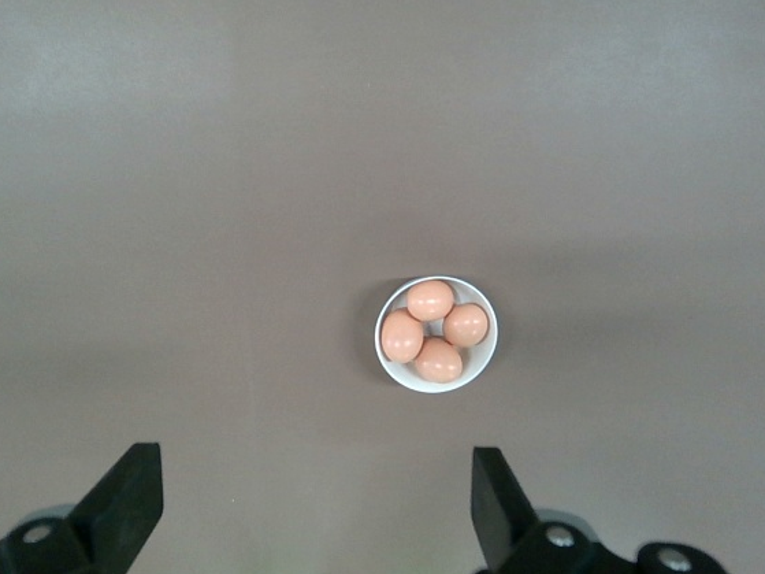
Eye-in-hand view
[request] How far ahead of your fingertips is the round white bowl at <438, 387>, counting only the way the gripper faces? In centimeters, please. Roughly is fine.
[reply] 35 centimeters.
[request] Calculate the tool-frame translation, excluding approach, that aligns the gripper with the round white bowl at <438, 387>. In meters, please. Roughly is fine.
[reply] It's 0.10 meters to the right and 0.10 meters down.
